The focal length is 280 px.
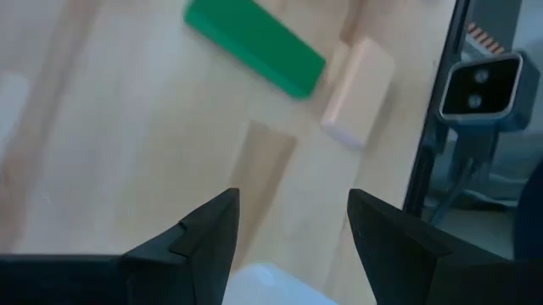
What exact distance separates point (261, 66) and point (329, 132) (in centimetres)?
6.1

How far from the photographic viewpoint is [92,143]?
12.3 centimetres

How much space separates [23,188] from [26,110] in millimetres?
32

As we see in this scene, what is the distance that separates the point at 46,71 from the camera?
115 mm

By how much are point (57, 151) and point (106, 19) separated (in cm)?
6.2

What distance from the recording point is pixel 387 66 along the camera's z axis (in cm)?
17.5

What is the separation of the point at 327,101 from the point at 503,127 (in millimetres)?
116

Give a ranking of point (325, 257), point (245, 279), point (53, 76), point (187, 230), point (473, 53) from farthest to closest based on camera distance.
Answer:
point (473, 53) → point (325, 257) → point (245, 279) → point (53, 76) → point (187, 230)

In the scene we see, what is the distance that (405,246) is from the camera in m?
0.070

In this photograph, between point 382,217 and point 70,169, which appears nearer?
point 382,217

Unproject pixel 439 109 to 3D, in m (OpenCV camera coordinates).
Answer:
(0.123, -0.034, 0.203)

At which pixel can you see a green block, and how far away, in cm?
[254, 47], 13.9 cm

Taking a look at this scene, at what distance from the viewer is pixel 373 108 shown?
17.4 cm

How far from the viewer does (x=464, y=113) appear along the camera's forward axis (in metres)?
0.188

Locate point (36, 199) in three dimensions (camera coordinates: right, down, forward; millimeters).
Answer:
(-100, 19, 115)

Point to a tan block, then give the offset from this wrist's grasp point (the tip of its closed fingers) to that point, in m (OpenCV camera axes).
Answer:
(356, 93), offset (0.041, -0.057, 0.058)

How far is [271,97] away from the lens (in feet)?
0.518

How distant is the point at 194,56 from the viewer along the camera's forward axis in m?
0.140

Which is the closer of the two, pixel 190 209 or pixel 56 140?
pixel 56 140
